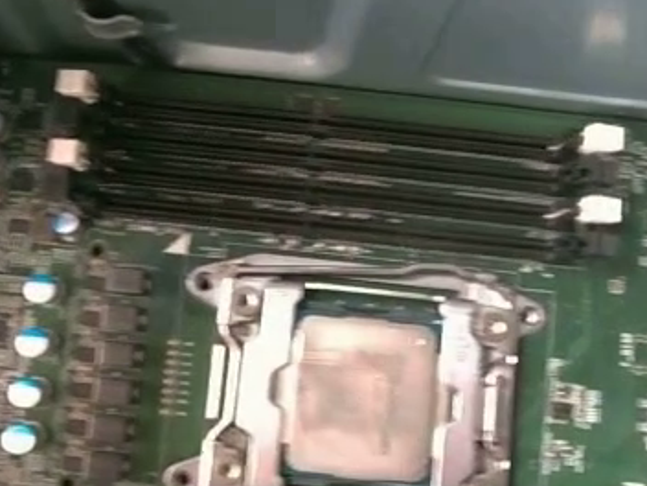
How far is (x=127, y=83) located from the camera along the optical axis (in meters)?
0.22

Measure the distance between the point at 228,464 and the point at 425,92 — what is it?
0.402 feet

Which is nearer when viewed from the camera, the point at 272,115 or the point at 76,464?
the point at 76,464

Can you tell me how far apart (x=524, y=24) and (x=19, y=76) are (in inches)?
5.65

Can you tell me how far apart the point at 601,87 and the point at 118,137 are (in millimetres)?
139

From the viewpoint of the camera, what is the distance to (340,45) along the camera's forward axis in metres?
0.20

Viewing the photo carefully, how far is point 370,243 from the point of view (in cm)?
21.3

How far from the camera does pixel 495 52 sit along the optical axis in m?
0.20

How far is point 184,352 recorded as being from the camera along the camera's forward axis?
0.20 meters

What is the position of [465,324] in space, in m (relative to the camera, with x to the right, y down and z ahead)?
(0.039, 0.023, 0.206)

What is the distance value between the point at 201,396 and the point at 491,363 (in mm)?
82

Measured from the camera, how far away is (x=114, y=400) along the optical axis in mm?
194

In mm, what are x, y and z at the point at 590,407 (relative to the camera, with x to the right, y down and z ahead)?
(76, 47, 211)

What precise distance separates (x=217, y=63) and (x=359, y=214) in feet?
0.20

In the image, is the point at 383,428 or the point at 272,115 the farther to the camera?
the point at 272,115

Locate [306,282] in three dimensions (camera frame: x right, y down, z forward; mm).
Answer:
(-5, 11, 206)

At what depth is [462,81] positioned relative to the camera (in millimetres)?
218

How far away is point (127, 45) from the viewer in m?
0.21

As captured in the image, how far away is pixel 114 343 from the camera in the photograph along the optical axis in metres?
0.20

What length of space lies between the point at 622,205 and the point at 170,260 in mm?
134
